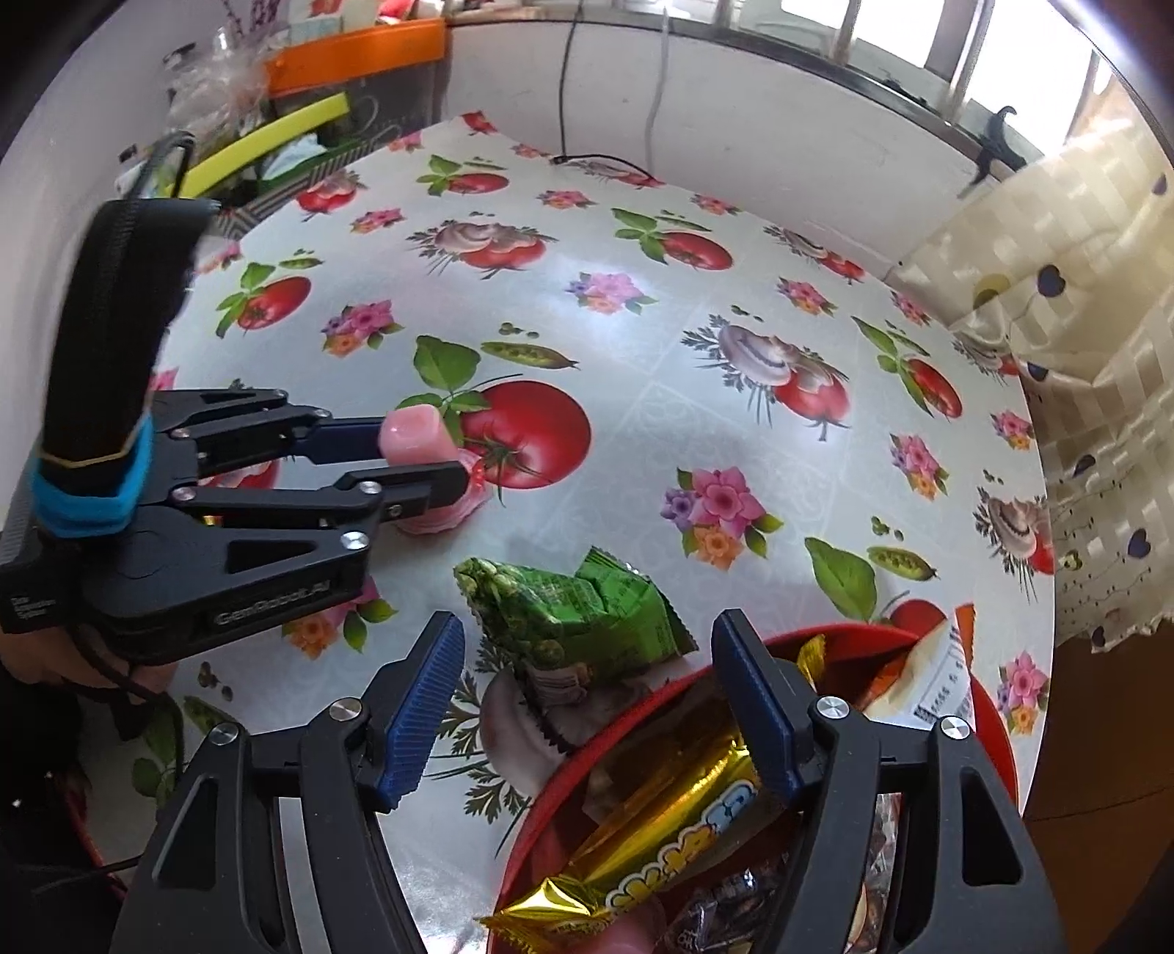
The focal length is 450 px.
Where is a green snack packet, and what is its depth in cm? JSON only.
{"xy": [580, 606], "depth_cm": 13.6}
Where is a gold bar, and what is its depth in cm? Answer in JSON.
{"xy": [668, 830], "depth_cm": 9.4}
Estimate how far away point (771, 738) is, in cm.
7.5
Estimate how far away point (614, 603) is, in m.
0.139
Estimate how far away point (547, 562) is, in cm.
18.9
